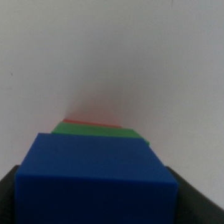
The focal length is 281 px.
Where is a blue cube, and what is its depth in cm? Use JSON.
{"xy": [95, 177], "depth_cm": 10.1}
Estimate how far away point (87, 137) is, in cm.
15.6
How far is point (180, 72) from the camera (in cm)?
23.3
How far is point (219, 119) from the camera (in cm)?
23.5
